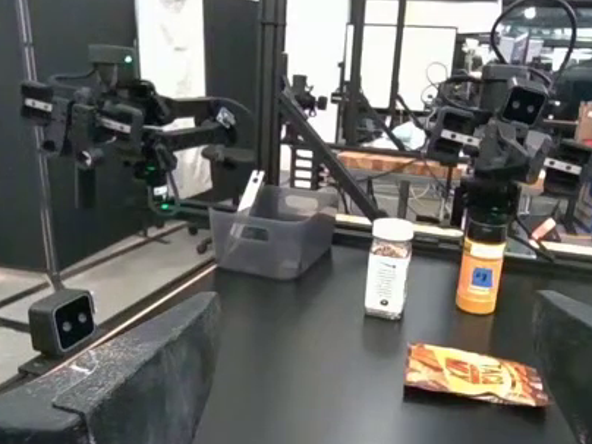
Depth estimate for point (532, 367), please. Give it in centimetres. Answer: About 43.7 centimetres.
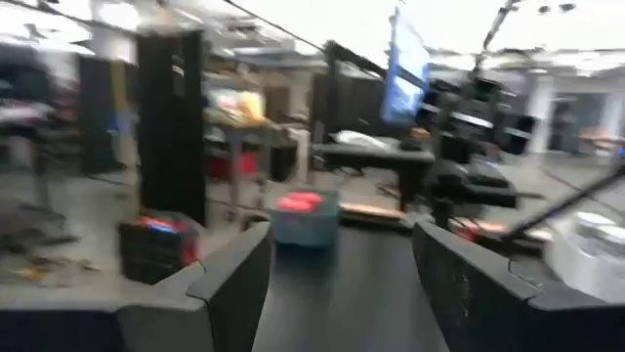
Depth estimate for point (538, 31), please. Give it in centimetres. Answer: About 414.0 centimetres.
